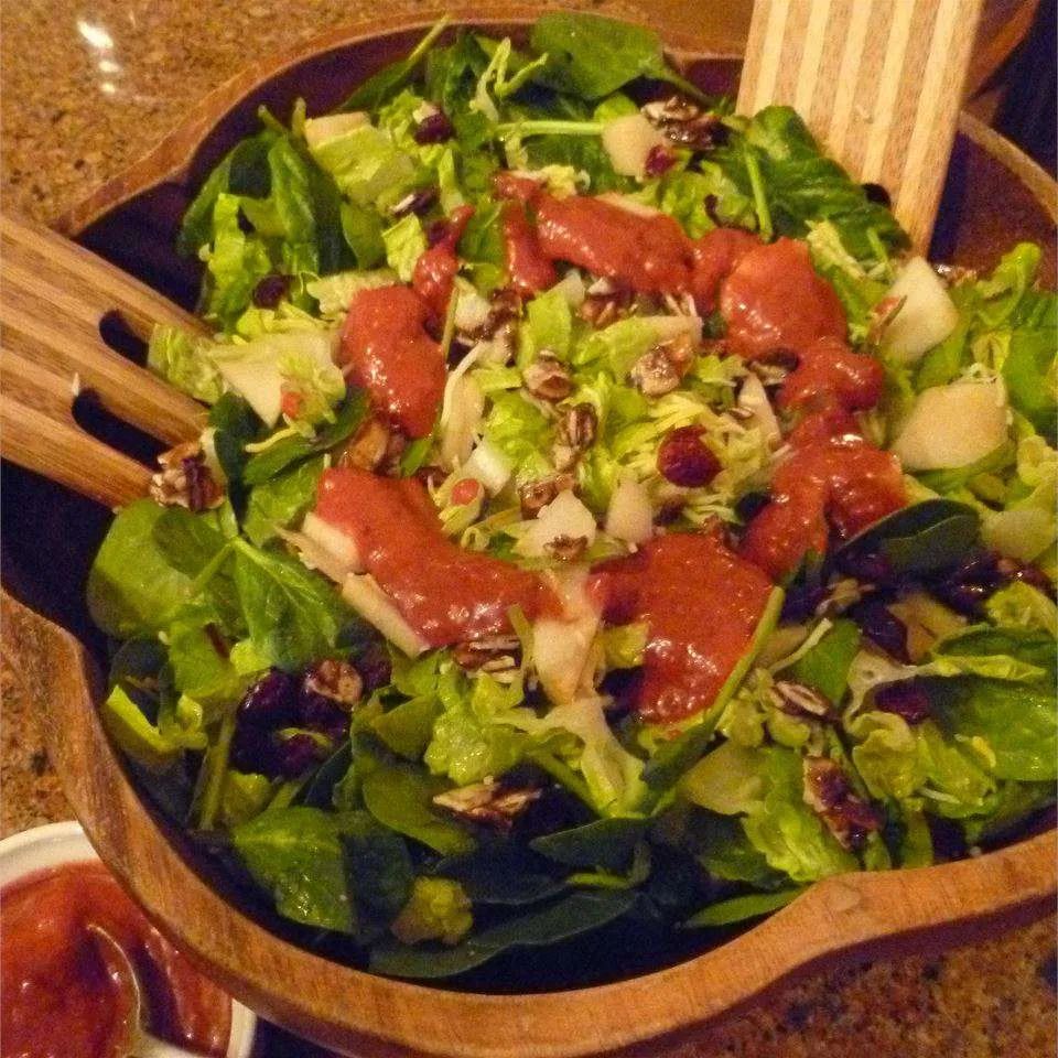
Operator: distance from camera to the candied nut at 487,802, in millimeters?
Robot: 366 millimeters
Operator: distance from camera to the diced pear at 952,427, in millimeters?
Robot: 419 millimeters
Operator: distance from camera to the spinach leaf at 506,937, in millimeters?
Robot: 354 millimeters
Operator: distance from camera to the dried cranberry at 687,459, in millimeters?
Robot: 408 millimeters
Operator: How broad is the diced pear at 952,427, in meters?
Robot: 0.022 meters
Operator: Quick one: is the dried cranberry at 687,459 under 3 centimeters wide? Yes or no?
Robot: yes
